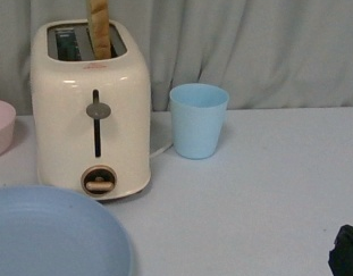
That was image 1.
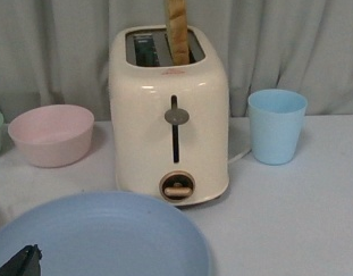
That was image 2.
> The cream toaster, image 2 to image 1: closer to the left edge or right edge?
Left edge
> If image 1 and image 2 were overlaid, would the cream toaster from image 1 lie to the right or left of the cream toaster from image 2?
Left
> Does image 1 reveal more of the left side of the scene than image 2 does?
No
